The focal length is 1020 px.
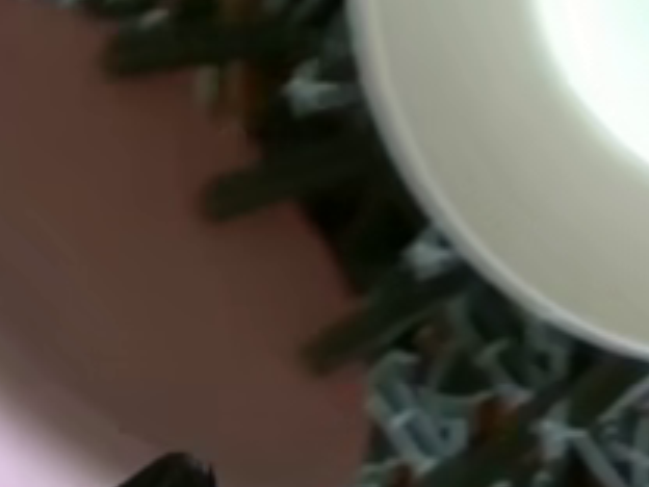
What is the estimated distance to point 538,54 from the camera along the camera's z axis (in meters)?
0.204

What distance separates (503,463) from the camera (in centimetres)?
34.1

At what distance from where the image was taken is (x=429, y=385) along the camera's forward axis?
359 mm

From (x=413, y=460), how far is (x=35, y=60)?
198 mm

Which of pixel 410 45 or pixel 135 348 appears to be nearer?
pixel 410 45

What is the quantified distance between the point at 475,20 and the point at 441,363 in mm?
174

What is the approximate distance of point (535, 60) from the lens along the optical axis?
0.204m

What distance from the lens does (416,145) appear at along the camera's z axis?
19.1 cm

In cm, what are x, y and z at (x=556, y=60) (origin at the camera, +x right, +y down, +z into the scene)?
(4.9, -3.8, 20.6)

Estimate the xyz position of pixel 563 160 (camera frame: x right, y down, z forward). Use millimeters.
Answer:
(49, -17, 203)

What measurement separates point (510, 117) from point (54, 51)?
139 mm

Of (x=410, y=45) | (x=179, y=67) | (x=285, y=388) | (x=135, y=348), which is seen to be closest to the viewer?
(x=410, y=45)

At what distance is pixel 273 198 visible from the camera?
312 mm

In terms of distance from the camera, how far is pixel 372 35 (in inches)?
7.37

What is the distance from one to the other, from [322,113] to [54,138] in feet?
0.354

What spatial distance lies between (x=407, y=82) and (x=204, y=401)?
0.094 meters

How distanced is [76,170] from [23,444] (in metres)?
0.080

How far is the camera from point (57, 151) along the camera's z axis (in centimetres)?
25.9

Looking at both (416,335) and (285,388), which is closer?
(285,388)

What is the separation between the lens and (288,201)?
0.326 metres

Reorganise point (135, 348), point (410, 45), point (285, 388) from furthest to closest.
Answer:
point (285, 388)
point (135, 348)
point (410, 45)

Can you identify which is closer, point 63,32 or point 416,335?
point 63,32

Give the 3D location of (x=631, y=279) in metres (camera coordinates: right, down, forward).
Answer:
(0.060, 0.007, 0.191)
